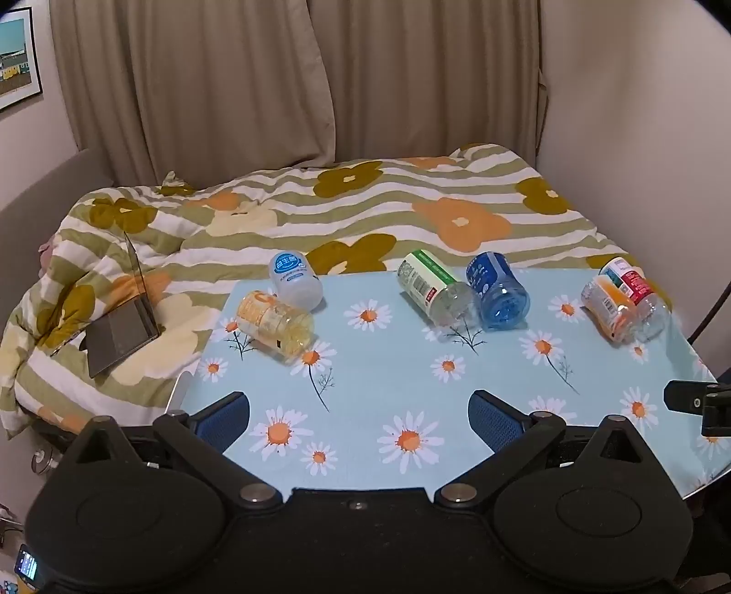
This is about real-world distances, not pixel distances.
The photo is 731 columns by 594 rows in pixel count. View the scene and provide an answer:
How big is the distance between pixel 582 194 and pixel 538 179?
7.75 inches

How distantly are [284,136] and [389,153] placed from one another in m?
0.474

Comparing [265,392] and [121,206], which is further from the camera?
[121,206]

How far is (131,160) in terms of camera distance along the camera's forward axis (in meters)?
1.282

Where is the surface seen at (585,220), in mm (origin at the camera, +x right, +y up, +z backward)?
(696, 298, -846)

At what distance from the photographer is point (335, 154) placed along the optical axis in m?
1.262

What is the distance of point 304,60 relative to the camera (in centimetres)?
101.1

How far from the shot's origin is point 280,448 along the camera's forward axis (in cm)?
32.0

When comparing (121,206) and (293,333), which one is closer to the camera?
(293,333)

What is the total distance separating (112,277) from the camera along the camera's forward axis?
84.6 cm

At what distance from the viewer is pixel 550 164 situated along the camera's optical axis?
118.9 cm

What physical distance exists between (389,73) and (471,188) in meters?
0.638

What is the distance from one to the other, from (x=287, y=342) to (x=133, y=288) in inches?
30.64

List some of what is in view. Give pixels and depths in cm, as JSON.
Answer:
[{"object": "red-labelled cup", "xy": [638, 297], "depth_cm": 35.5}, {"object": "striped flowered quilt", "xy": [366, 201], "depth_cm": 101.6}, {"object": "orange cup", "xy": [610, 309], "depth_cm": 35.4}, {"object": "half-open laptop", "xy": [124, 325], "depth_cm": 75.7}, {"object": "daisy tablecloth", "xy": [389, 375], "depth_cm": 37.6}, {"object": "blue cup", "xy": [498, 290], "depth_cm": 38.3}]

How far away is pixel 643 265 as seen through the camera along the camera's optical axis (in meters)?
0.764

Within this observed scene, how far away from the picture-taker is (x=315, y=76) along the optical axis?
1.058 m

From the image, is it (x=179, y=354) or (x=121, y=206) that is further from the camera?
(x=121, y=206)

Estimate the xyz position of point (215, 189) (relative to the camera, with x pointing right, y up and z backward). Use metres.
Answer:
(-0.599, 0.536, -1.272)
